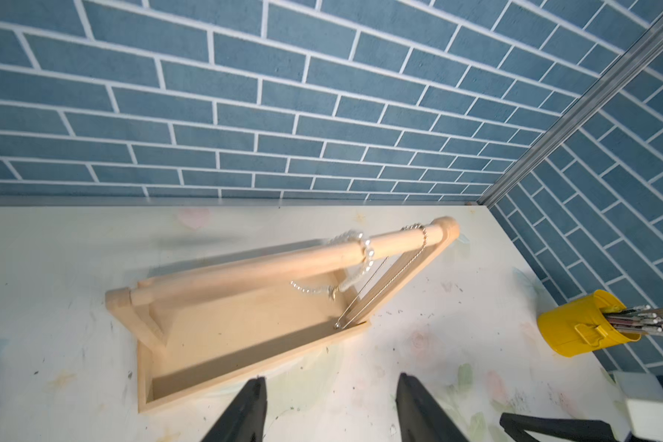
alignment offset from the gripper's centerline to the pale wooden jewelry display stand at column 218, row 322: Left by 6.3 in, down by 6.8 in.
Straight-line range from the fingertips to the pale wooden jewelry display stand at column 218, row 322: 12.4 in.
